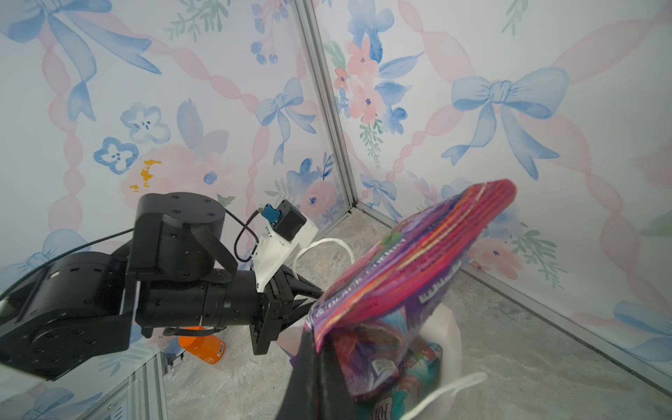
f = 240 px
### Along the viewing direction, how far away is pixel [335, 159] in cm?
It's about 76.5cm away.

### Where along the depth axis is pixel [261, 154], counting from the camera in cm?
Looks like 61.2cm.

### depth from camera for pixel [482, 41]
[cm]
That's 33.1cm.

### which one is more distant pixel [556, 47] or pixel [349, 144]
Pixel [349, 144] is deeper.

### Is it the case that pixel [457, 68] is closer to the camera than pixel [372, 378]? True or false?
false

